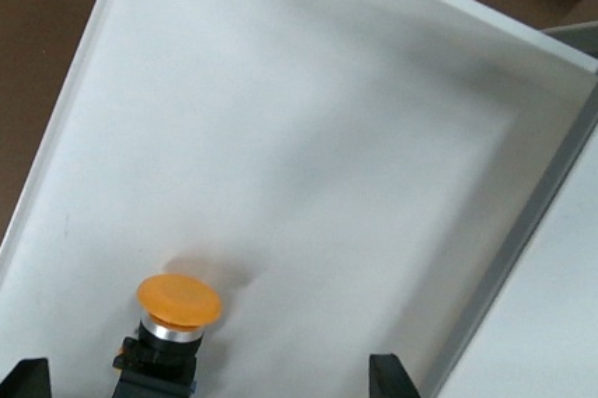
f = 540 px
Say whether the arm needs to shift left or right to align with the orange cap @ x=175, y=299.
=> Left
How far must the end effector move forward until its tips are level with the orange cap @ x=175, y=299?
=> 7.5 cm
